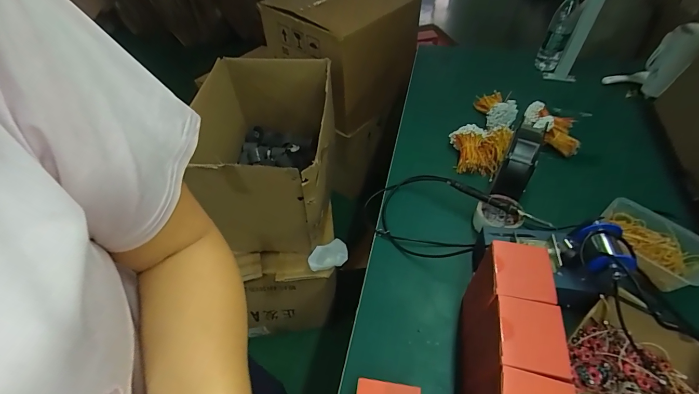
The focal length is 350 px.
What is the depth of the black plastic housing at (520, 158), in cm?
72.0
